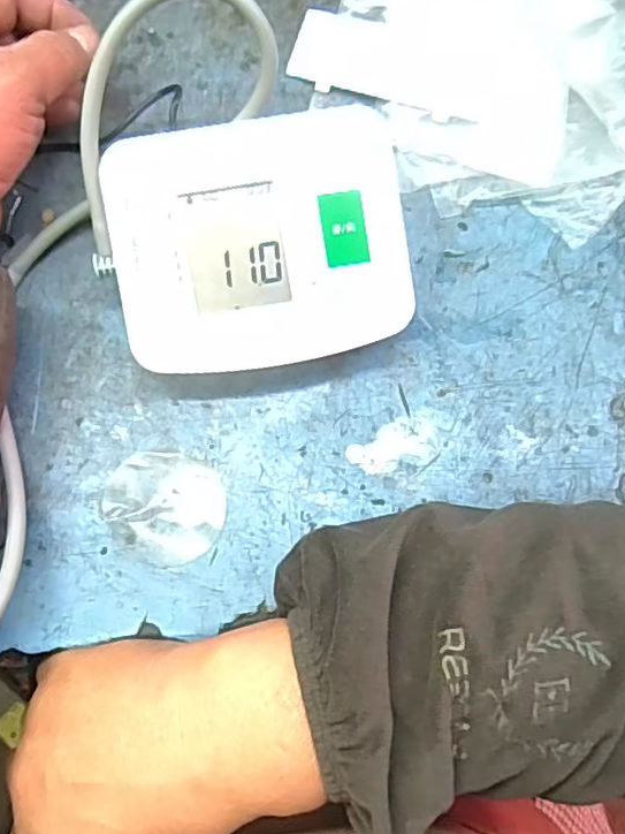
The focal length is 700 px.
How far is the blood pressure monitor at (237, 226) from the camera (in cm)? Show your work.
Edges: (111, 266), (405, 222)
Real span ≈ 13.9 cm
Span in the image = √((405 − 111)² + (266 − 222)²) = 297 px
Distance from the camera = focal length × real span ÷ span in the image = 700 × 13.9 ÷ 297 = 32.8 cm
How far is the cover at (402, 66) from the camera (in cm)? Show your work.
Edges: (296, 39), (495, 95)
Real span ≈ 11.1 cm
Span in the image = √((495 − 296)² + (95 − 39)²) = 207 px
Distance from the camera = focal length × real span ÷ span in the image = 700 × 11.1 ÷ 207 = 37.5 cm
